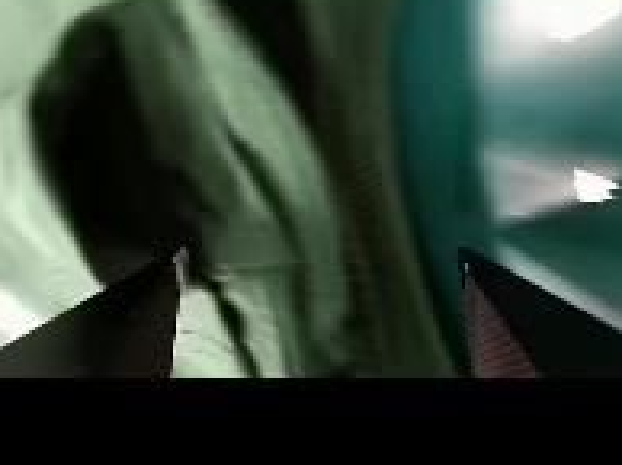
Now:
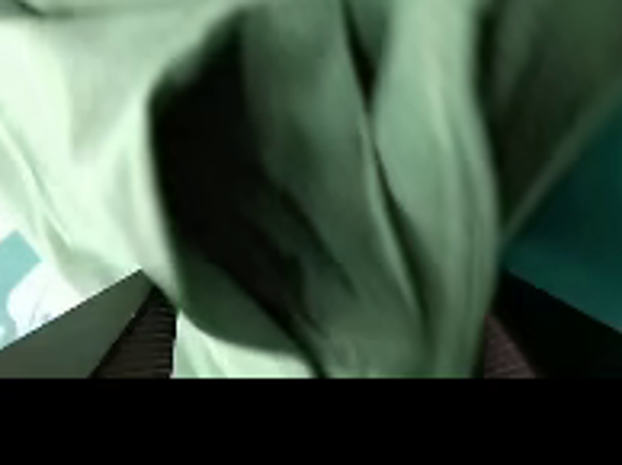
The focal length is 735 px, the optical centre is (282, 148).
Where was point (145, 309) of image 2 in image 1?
on the gripper
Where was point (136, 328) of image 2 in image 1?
on the gripper
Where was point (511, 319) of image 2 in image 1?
on the gripper
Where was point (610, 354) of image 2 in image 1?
on the gripper
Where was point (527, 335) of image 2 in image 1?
on the gripper
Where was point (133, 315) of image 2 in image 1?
on the gripper
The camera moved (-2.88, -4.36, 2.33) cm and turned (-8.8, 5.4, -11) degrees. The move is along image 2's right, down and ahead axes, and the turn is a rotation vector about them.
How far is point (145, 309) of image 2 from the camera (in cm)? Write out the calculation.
In image 1: it moves with the camera, so can't triangulate
Estimated depth ≈ 16.4 cm
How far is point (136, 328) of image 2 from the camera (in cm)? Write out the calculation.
In image 1: it moves with the camera, so can't triangulate
Estimated depth ≈ 15.8 cm
